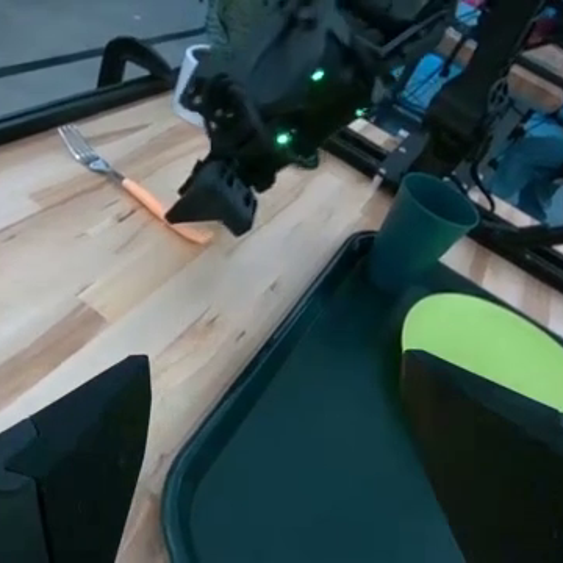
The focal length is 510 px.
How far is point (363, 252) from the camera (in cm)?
56.6
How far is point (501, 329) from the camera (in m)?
0.536
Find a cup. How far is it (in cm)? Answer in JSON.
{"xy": [433, 216], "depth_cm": 46.8}
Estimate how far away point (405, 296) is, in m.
0.545
